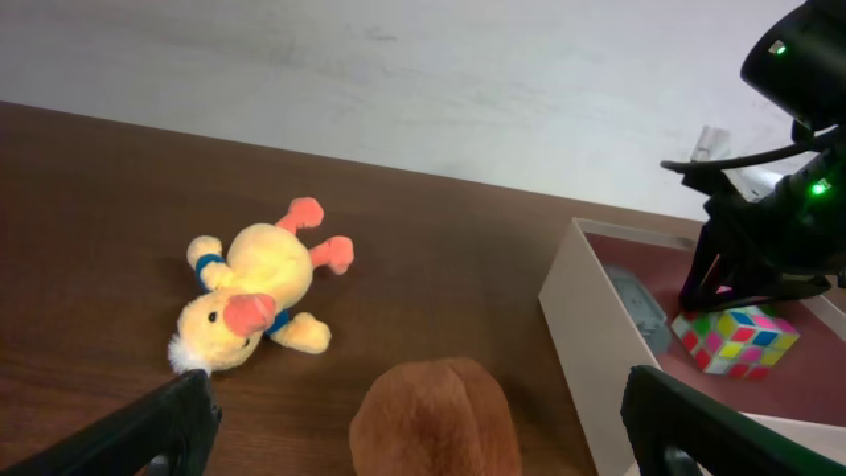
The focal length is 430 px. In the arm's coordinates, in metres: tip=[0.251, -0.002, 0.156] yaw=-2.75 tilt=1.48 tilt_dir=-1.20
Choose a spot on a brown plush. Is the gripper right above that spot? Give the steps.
Brown plush: at (430, 429)
Going straight down, the gripper lands: below the picture
Gap right in the picture ≈ 0.021 m
Gap up in the picture ≈ 0.053 m
Picture right, in the arm's axes = (cos(yaw), sin(yaw)) = (cos(-2.75), sin(-2.75)) = (-0.924, -0.382)
Picture up, in the arm's axes = (-sin(yaw), cos(yaw)) = (0.382, -0.924)
Move = gap right × picture right + gap up × picture up = 0.021 × (-0.924, -0.382) + 0.053 × (0.382, -0.924) = (0.001, -0.057) m
New position = tip + move = (0.251, -0.002) + (0.001, -0.057) = (0.252, -0.059) m
Length of the move = √(0.001² + (-0.057)²) = 0.057 m
Lined up (within 0.02 m)? 0.057 ≥ 0.02, so no
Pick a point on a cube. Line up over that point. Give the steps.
Cube: at (735, 339)
Going straight down, the gripper lands: below the picture
Gap right in the picture ≈ 0.282 m
Gap up in the picture ≈ 0.189 m
Picture right, in the arm's axes = (cos(yaw), sin(yaw)) = (cos(-2.75), sin(-2.75)) = (-0.924, -0.382)
Picture up, in the arm's axes = (-sin(yaw), cos(yaw)) = (0.382, -0.924)
Move = gap right × picture right + gap up × picture up = 0.282 × (-0.924, -0.382) + 0.189 × (0.382, -0.924) = (-0.188, -0.282) m
New position = tip + move = (0.251, -0.002) + (-0.188, -0.282) = (0.063, -0.284) m
Length of the move = √((-0.188)² + (-0.282)²) = 0.339 m
Lined up already (within 0.02 m)? 0.339 ≥ 0.02, so no
